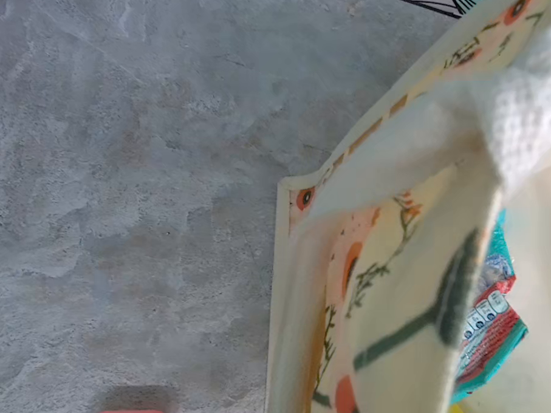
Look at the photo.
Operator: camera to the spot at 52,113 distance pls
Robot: 0.392 m
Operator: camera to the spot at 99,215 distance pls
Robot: 0.361 m
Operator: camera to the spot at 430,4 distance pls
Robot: 0.539 m
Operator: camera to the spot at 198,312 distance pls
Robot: 0.336 m
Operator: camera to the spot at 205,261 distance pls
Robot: 0.353 m
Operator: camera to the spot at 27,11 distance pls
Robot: 0.426 m
